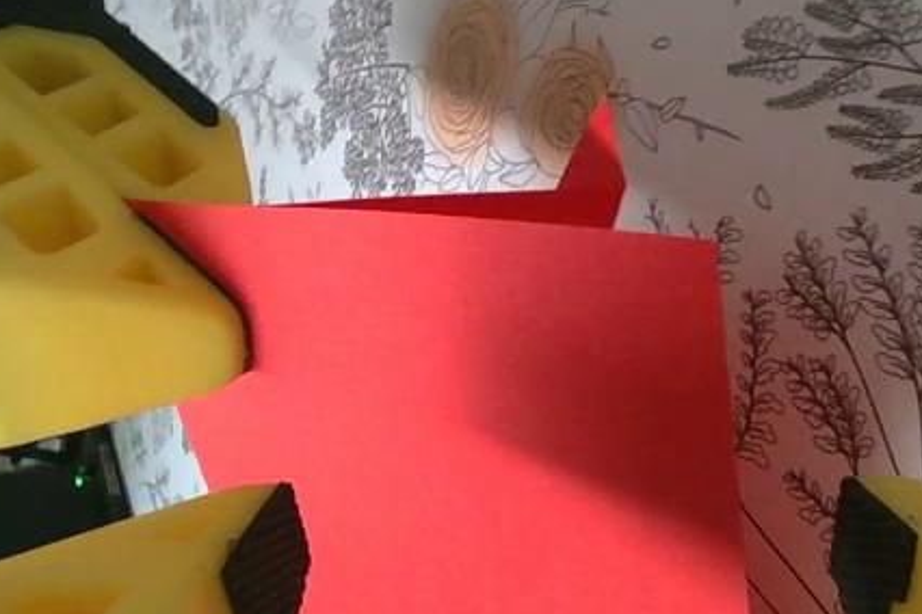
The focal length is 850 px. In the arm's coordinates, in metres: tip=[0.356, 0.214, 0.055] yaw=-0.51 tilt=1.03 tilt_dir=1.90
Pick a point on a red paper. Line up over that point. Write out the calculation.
Red paper: at (490, 398)
Where the gripper would land: (638, 507)
Offset right in the image: about -0.014 m
Offset up in the image: about 0.013 m
Image right, in the arm's axes = (cos(yaw), sin(yaw)) = (cos(-0.51), sin(-0.51)) = (0.873, -0.488)
Image up, in the arm's axes = (-sin(yaw), cos(yaw)) = (0.488, 0.873)
Move = offset right * image right + offset up * image up = -0.014 * (0.873, -0.488) + 0.013 * (0.488, 0.873) = (-0.006, 0.018) m
New position = tip + move = (0.356, 0.214) + (-0.006, 0.018) = (0.350, 0.232) m
Distance to move = sqrt((-0.006)^2 + 0.018^2) = 0.019 m
Lined up to begin with (within 0.02 m)? 0.019 < 0.02, so yes
